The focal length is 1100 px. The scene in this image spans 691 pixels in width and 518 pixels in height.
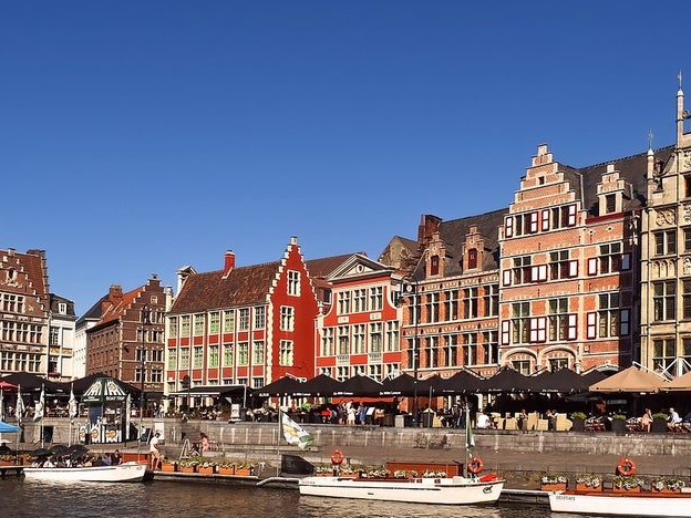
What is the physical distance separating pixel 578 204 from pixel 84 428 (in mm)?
29352

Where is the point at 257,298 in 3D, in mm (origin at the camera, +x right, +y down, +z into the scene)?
(-5662, 2529, 70540)

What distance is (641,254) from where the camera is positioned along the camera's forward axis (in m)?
49.4

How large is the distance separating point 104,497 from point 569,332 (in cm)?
2448

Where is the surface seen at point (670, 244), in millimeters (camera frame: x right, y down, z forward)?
(14257, -655, 48411)

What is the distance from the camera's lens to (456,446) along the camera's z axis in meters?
44.3

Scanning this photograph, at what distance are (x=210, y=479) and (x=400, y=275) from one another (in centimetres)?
2299

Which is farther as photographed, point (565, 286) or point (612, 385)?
point (565, 286)

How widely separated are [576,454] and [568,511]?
7.09 meters

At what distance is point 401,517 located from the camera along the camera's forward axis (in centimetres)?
3369

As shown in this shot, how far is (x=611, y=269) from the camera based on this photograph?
170ft

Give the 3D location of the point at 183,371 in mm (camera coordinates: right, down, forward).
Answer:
(-11207, 7766, 75691)

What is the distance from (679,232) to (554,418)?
10.7 metres

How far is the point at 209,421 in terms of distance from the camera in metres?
56.2

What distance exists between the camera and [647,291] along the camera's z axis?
48.7m

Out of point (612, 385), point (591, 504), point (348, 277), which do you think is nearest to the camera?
point (591, 504)

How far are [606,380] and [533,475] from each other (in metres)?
4.78

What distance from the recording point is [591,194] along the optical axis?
55.2 meters

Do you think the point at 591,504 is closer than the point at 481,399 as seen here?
Yes

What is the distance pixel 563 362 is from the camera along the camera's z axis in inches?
2102

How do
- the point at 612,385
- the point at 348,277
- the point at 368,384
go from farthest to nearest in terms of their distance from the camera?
1. the point at 348,277
2. the point at 368,384
3. the point at 612,385

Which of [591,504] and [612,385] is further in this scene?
[612,385]

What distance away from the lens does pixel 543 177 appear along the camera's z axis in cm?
5498
